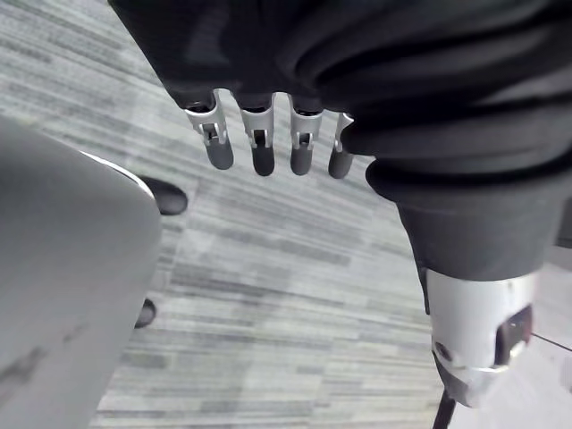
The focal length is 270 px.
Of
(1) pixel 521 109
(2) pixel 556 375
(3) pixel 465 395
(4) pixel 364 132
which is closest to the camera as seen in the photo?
(1) pixel 521 109

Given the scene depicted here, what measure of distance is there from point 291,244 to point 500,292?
659 mm

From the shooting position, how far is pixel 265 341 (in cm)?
74.3

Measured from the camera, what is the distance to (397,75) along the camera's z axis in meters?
0.056

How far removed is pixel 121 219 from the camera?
0.156 meters

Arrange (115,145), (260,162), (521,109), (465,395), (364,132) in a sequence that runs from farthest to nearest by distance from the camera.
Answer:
(115,145), (260,162), (465,395), (364,132), (521,109)

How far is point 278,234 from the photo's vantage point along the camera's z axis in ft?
2.323

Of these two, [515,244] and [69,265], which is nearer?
[515,244]

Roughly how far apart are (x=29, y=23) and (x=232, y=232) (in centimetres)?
53.1

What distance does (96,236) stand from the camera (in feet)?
0.439

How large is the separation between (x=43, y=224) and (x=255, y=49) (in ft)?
0.339

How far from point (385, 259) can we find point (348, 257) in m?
0.145

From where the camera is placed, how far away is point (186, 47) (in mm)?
75

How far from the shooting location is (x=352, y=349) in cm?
87.2

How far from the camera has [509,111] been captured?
0.049 m

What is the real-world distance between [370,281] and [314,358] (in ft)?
0.960

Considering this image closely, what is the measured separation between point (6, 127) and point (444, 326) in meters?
0.174

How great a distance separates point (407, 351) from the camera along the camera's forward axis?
0.972 metres

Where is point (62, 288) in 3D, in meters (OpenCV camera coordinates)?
(-0.103, 0.029, 0.120)

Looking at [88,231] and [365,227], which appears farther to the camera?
[365,227]

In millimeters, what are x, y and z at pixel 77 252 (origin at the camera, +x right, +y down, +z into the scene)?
(-99, 13, 123)

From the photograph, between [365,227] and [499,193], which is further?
[365,227]

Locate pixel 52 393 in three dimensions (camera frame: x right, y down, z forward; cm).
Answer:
(-12.3, 8.6, 13.5)
